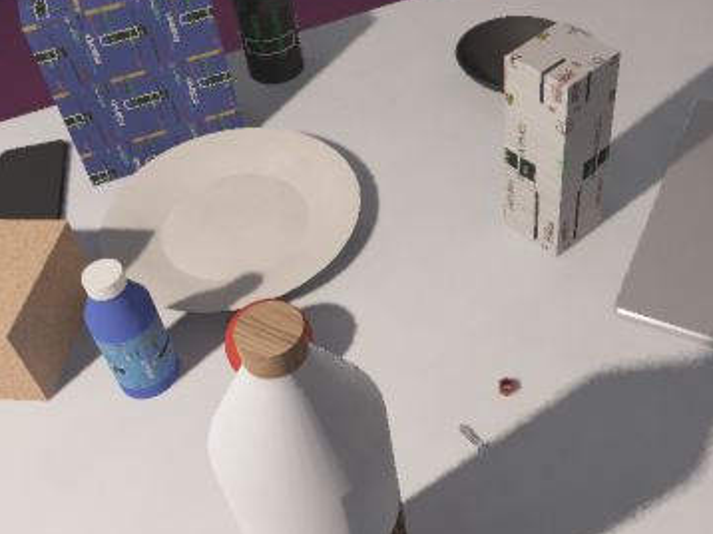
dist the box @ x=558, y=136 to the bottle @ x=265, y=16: 415 mm.
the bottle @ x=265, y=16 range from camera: 949 mm.
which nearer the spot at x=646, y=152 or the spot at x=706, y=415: The spot at x=706, y=415.
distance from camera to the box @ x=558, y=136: 682 mm.
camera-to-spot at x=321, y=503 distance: 401 mm.
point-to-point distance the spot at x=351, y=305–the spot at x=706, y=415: 310 mm.
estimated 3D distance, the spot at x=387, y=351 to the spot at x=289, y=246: 158 mm.
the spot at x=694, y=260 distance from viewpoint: 750 mm.
